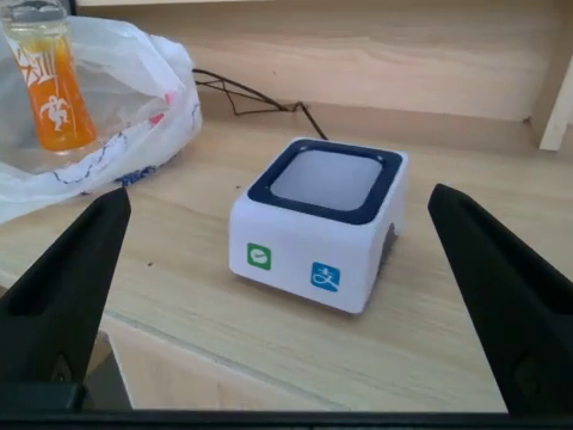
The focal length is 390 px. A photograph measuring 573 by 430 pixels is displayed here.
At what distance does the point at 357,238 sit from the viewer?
0.741 ft

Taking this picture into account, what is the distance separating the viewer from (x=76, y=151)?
0.465 m

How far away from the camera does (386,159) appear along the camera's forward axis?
289 mm

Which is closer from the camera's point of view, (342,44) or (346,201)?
(346,201)

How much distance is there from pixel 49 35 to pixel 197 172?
218 mm

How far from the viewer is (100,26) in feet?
1.608

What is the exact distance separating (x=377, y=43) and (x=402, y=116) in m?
0.111

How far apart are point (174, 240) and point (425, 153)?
0.313 m

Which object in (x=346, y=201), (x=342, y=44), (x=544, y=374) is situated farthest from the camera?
(x=342, y=44)

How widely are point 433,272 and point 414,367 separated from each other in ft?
0.280

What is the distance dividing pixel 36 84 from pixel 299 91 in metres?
0.393

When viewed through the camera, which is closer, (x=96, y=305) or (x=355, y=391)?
(x=96, y=305)

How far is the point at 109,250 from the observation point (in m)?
0.097

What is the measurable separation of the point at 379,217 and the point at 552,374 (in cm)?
16.3

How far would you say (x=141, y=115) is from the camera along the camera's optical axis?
545 mm

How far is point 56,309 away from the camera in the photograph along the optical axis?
7.1cm

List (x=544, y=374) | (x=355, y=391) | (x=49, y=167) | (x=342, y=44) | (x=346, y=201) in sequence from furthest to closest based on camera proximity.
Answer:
(x=342, y=44), (x=49, y=167), (x=346, y=201), (x=355, y=391), (x=544, y=374)

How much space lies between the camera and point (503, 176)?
42.2 cm

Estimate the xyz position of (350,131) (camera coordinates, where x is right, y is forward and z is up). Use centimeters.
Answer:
(8.4, 53.9, 11.2)

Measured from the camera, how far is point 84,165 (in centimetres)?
37.7

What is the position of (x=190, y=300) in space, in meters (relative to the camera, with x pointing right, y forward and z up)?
(-0.068, 0.270, -0.060)

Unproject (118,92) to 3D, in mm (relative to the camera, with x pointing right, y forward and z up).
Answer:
(-241, 539, 175)

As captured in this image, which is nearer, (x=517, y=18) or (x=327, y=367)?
(x=327, y=367)
